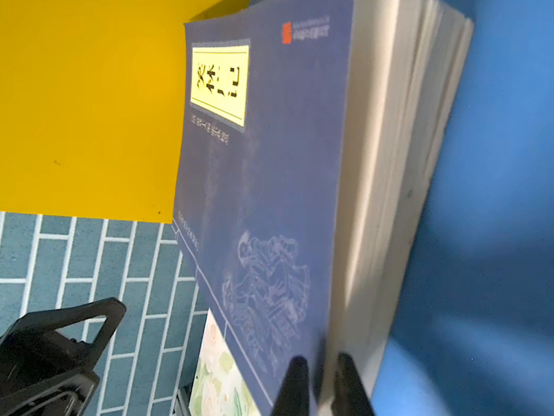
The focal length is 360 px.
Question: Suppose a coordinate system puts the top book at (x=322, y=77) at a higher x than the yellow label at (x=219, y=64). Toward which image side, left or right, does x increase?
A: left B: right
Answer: B: right

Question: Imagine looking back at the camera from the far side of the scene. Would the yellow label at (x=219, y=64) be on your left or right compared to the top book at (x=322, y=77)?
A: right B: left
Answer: A: right

